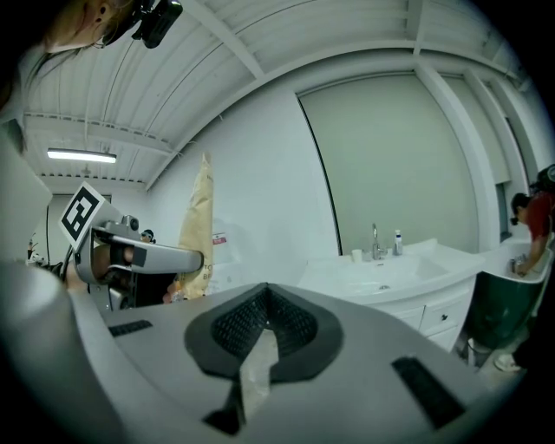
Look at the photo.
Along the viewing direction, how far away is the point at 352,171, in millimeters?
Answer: around 970 mm
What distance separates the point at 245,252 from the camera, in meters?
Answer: around 1.259 m
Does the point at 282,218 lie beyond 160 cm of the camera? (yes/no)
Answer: no
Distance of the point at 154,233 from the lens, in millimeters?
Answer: around 2454 mm
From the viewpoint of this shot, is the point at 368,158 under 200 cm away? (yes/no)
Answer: yes
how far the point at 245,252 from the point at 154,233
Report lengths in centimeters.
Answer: around 286.5 cm
